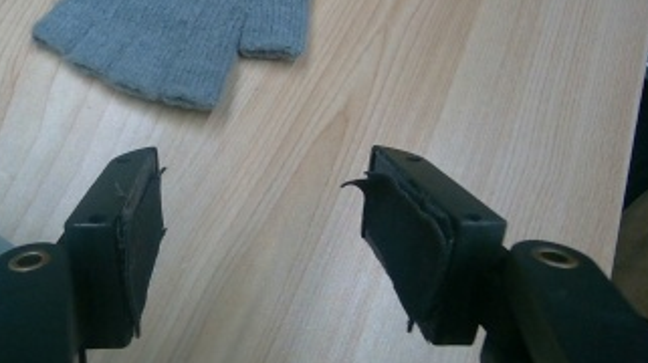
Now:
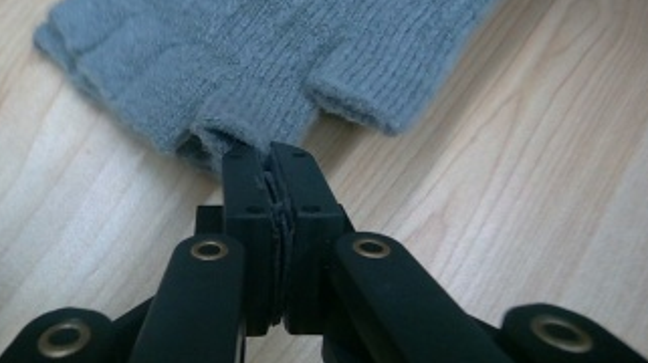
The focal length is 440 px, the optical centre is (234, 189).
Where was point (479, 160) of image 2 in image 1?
[363, 74]
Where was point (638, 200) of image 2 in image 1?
[468, 85]
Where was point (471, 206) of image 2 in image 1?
[362, 104]
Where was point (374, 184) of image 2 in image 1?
[295, 99]
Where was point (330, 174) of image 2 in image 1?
[264, 97]
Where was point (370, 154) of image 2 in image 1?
[290, 80]
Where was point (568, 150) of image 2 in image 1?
[420, 59]
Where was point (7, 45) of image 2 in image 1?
[9, 41]
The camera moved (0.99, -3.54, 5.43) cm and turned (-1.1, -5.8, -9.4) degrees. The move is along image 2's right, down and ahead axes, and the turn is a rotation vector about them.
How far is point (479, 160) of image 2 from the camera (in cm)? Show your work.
In image 1: (363, 74)
Lens distortion: small
Corrected for the turn = (363, 74) rotated by (1.1, 5.8, 9.4) degrees = (432, 88)
Shift in y = 88 - 160 = -72 px
Pixels from centre = 88 - 189 = -101 px
Depth = (focal length * move down - pixels from centre * move ahead) / shift = (440 * (-3.54) - (-101) * 5.43) / (-72) = (-1557.6 - (-548.43)) / (-72) = -1009.17 / (-72) = 14.0 cm
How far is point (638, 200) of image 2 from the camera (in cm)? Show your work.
In image 1: (468, 85)
Lens distortion: small
Corrected for the turn = (468, 85) rotated by (1.1, 5.8, 9.4) degrees = (546, 115)
Shift in x = 546 - 638 = -92 px
Pixels from centre = 546 - 234 = 312 px
Depth = (focal length * move right - pixels from centre * move ahead) / shift = (440 * 0.99 - 312 * 5.43) / (-92) = (435.6 - 1694.16) / (-92) = -1258.56 / (-92) = 13.7 cm
